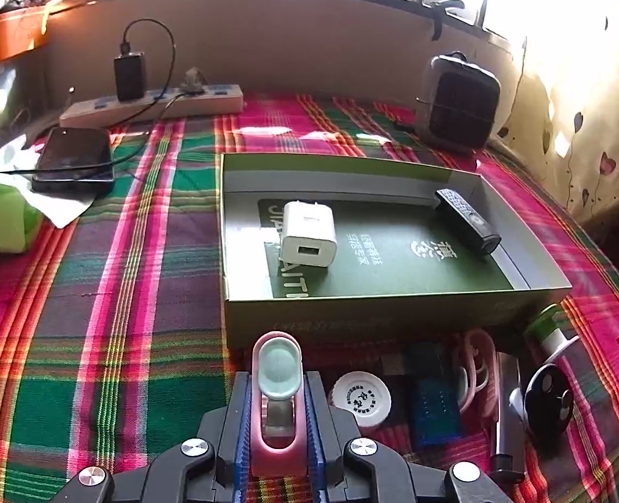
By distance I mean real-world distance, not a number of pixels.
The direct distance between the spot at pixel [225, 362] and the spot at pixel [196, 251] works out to 8 cm.
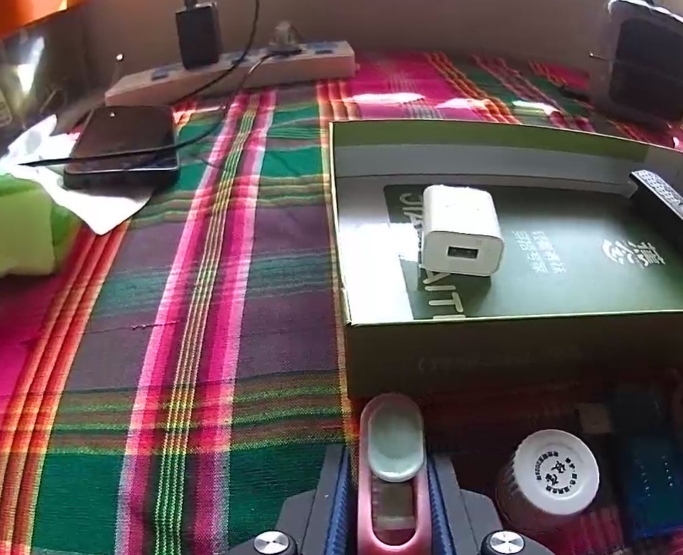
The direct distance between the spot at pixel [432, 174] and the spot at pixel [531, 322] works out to 14 cm.
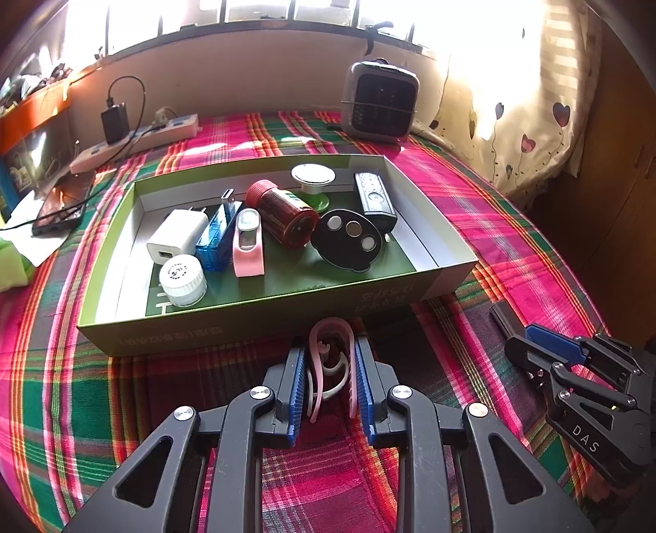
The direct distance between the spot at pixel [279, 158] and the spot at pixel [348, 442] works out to 21 cm.
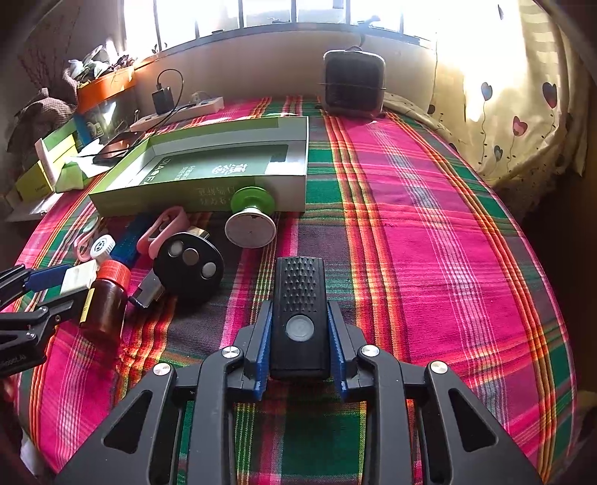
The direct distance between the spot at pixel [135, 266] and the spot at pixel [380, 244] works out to 19 cm.
